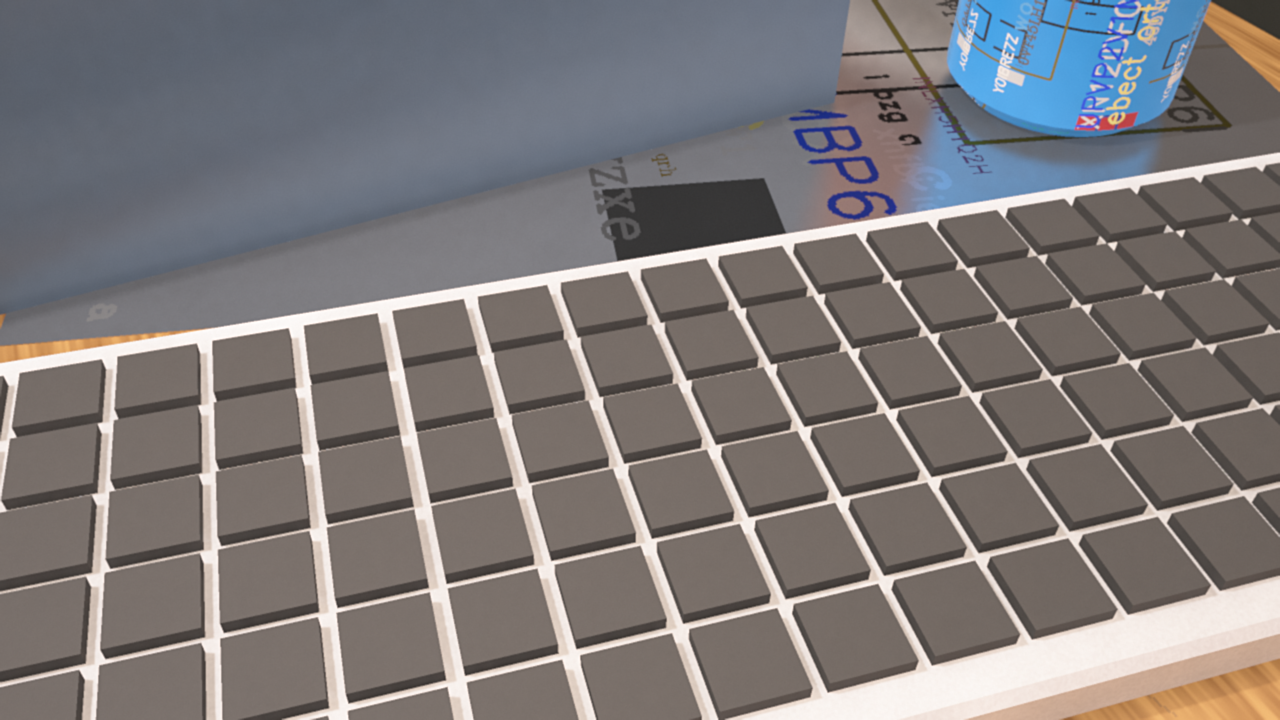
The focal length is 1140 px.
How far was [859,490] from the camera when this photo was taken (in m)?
0.219

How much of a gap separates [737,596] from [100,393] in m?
0.135

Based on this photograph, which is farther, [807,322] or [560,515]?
[807,322]

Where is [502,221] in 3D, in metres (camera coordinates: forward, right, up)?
(0.304, -0.037, 0.037)

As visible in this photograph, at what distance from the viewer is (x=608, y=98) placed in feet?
1.024

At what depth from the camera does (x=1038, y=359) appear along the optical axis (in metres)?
0.248

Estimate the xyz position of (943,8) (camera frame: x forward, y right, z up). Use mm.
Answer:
(398, 106, 123)

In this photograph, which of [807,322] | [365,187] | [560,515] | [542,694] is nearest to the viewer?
[542,694]

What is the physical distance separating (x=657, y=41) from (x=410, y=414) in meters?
0.133

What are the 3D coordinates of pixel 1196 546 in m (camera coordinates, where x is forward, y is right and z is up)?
(0.209, 0.102, -0.034)

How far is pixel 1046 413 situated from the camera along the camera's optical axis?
0.232 m

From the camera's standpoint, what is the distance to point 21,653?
0.187 meters

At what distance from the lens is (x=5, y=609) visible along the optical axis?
0.193m

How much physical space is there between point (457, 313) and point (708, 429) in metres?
0.062

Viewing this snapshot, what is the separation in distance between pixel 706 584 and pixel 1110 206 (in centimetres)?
15.6

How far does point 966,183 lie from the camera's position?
1.053ft

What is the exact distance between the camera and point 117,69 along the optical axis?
0.249 meters

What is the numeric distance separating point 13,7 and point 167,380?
0.082 m

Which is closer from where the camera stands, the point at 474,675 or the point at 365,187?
the point at 474,675

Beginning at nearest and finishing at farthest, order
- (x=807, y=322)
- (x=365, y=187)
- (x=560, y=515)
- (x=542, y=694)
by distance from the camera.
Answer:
(x=542, y=694) < (x=560, y=515) < (x=807, y=322) < (x=365, y=187)

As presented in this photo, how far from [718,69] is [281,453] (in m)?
0.169

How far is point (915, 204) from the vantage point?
31.3 centimetres

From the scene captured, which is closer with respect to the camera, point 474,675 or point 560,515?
point 474,675
